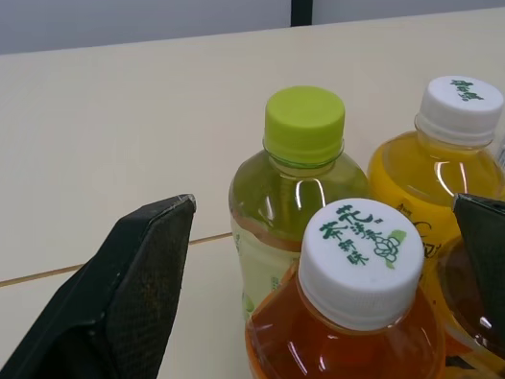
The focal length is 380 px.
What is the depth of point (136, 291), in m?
0.065
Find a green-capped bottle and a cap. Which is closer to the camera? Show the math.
Green-capped bottle: at (303, 172), depth ≈ 13.7 cm
Cap: at (363, 250), depth ≈ 8.4 cm
Comparison: 8.4 < 13.7
Answer: cap
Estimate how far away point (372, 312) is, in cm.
8.1
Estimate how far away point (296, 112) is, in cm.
13.0
